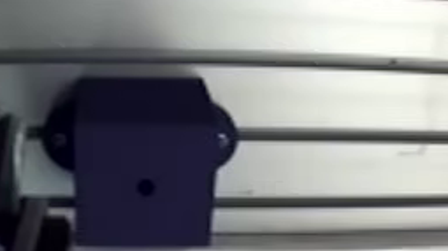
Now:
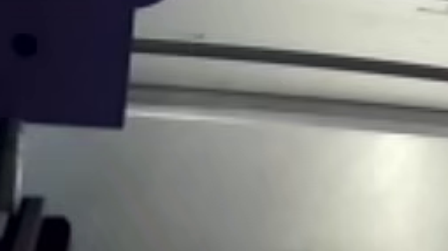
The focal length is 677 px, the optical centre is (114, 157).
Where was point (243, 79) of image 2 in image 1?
[280, 222]
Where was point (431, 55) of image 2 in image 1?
[413, 187]
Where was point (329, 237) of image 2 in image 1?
out of view
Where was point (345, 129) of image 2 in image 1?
[357, 250]
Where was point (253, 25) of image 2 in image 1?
[285, 180]
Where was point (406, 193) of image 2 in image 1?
out of view
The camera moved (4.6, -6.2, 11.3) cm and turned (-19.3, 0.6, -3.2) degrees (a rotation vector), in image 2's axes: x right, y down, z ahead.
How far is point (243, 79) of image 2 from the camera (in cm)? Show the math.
Same point in image 1: (280, 222)
Lens distortion: too large to triangulate
Estimated depth ≈ 32.8 cm
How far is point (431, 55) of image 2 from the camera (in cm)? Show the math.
Same point in image 1: (413, 187)
Lens distortion: too large to triangulate
Estimated depth ≈ 30.9 cm
